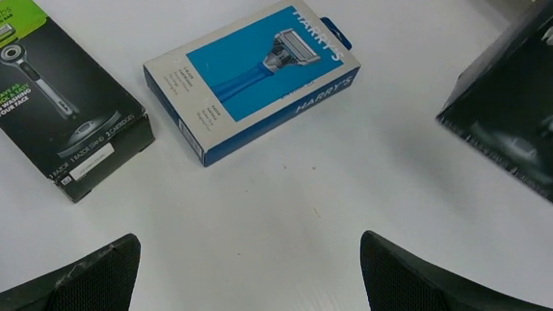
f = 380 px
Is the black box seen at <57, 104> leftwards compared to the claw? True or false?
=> true
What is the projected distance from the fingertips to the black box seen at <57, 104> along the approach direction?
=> 0.177 metres ahead.
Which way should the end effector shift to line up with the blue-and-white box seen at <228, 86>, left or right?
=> From what I can see, left.
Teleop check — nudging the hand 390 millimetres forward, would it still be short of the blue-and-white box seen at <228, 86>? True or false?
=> false
